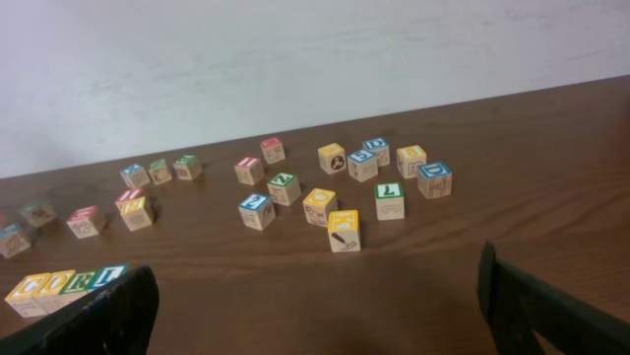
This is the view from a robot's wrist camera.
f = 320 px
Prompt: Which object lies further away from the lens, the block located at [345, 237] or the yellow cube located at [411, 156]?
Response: My answer is the yellow cube.

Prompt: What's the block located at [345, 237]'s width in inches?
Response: Just about 1.2 inches.

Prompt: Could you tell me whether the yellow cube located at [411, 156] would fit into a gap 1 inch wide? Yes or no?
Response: No

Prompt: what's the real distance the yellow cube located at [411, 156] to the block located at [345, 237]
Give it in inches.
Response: Best guess: 6.2 inches.

